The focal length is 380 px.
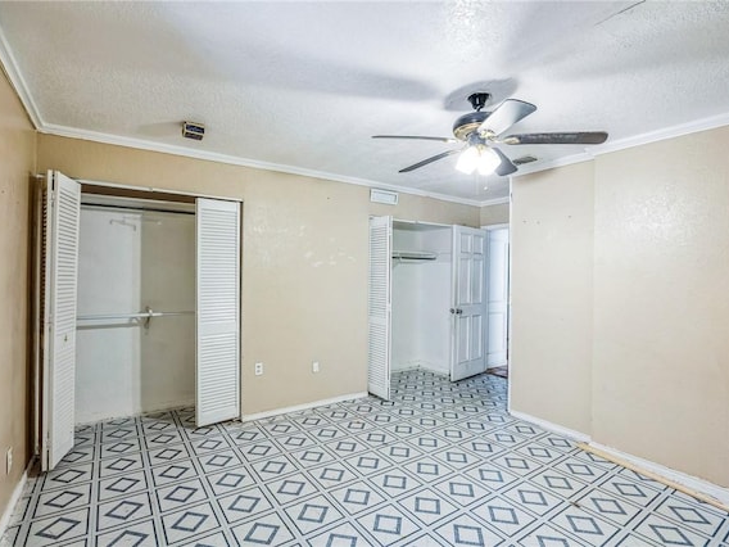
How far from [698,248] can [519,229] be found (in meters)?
1.46

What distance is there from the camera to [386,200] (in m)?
4.60

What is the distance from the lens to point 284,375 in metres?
3.88

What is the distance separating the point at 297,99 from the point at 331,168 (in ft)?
5.11

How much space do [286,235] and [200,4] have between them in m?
2.47

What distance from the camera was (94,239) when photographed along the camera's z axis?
3.58 meters

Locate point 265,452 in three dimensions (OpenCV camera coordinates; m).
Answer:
(-0.81, 1.45, 3.04)

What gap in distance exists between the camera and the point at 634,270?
9.81 ft

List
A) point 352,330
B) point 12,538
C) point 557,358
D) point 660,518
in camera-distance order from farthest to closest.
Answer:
point 352,330 > point 557,358 > point 660,518 > point 12,538

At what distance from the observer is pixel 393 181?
4444mm

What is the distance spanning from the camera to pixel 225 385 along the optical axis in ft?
11.7

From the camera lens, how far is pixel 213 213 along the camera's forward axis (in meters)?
3.47

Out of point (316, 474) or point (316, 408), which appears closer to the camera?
point (316, 474)

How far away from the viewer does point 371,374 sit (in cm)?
451

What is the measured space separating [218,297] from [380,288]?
5.88ft

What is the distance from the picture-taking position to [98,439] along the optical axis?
3189 millimetres

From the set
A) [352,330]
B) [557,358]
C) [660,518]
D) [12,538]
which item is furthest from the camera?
[352,330]

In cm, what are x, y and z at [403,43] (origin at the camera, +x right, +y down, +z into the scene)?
(18, -109, 178)

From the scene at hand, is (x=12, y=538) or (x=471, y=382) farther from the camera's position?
(x=471, y=382)

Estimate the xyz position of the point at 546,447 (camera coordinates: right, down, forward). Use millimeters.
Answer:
(1550, 1487, 3248)

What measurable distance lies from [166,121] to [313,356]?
101 inches

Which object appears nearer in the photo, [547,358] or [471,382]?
[547,358]

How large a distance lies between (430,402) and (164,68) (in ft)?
12.8
